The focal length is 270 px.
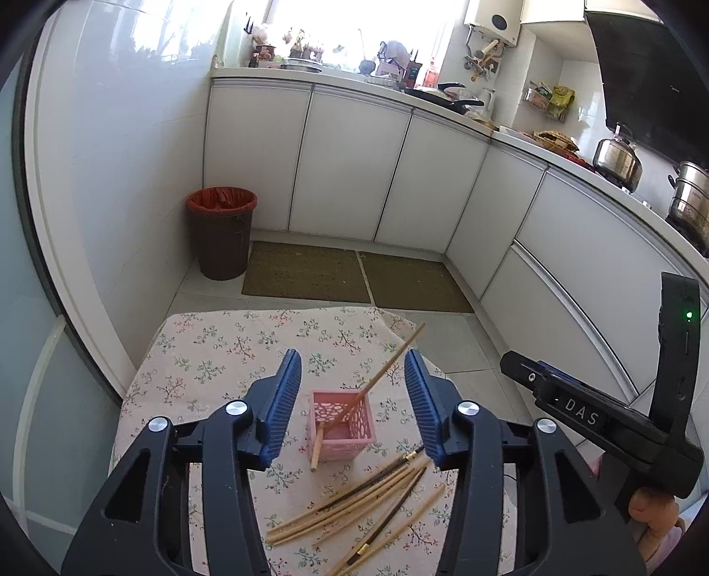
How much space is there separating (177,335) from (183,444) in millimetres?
477

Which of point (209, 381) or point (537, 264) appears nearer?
point (209, 381)

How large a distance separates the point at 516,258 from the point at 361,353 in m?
0.752

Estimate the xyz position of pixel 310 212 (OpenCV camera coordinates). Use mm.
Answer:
(-196, -340, 1159)

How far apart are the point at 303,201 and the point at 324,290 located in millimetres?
396

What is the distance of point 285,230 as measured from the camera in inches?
47.17

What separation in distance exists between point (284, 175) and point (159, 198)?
0.536 meters

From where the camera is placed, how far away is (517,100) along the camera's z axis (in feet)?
3.555

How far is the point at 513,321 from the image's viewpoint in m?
0.906

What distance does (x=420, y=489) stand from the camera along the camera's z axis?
12.96 inches

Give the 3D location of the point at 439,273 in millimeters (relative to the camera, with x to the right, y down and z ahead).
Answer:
(446, -86, 1393)

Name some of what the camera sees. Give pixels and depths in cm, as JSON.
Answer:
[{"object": "pink lattice holder", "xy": [342, 424], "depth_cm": 36.9}, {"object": "red liner", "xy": [222, 199], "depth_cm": 96.0}, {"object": "floral-cloth table", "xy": [213, 355], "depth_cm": 43.6}]

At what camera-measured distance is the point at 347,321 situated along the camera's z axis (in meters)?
0.573

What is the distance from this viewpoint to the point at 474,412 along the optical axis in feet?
0.269

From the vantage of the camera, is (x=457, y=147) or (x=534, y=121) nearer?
(x=457, y=147)

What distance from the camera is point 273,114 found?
853mm

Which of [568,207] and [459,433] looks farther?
[568,207]

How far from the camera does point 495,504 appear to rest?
0.045 m
